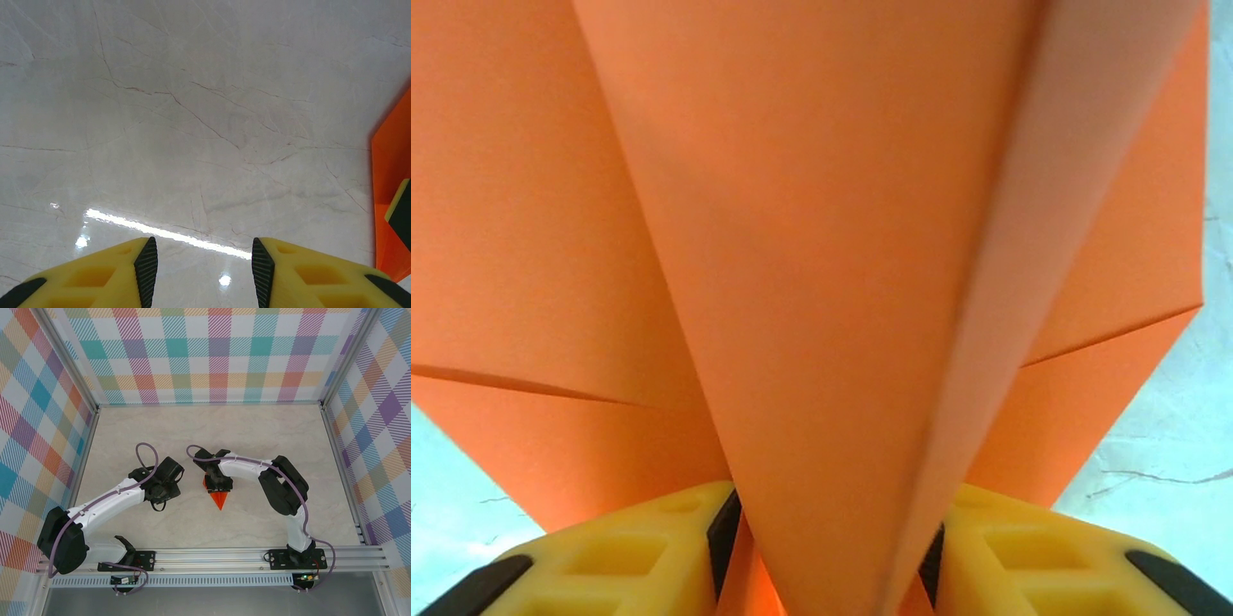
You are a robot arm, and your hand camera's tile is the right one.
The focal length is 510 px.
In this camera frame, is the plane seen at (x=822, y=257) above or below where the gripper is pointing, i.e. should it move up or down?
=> Up.
